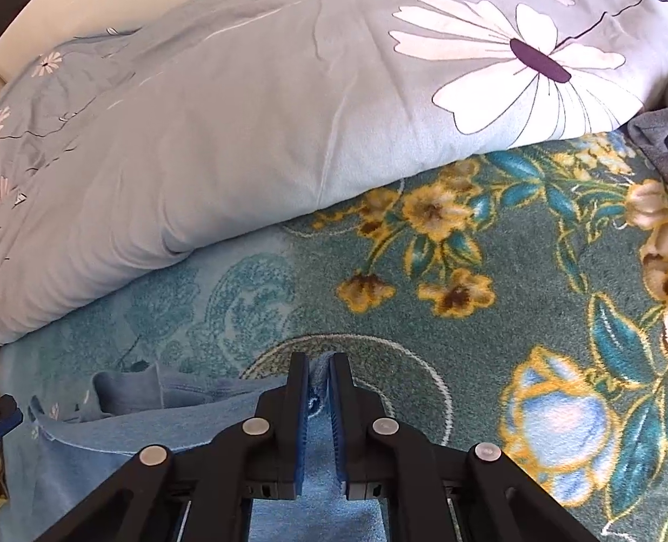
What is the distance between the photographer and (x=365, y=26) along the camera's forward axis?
9.21 inches

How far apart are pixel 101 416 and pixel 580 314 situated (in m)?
0.339

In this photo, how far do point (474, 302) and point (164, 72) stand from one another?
0.483 m

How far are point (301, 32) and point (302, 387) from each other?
32.5 centimetres

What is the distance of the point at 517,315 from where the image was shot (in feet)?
0.548

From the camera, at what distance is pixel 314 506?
151mm

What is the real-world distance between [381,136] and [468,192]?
7.2cm

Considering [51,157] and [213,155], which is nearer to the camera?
[213,155]

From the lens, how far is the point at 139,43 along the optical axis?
0.667 meters

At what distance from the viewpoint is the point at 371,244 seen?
0.216m

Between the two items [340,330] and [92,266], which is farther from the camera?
[92,266]

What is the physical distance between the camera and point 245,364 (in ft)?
0.671

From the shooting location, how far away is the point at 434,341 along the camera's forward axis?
177 millimetres

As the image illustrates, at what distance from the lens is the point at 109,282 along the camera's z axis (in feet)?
0.856

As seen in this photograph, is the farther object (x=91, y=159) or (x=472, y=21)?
(x=91, y=159)

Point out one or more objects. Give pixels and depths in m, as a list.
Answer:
- pale floral quilt (253, 136): 0.227 m

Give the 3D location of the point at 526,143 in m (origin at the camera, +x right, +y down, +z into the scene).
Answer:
(0.138, -0.090, 0.194)

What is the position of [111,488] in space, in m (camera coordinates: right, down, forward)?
(-0.048, 0.048, 0.049)
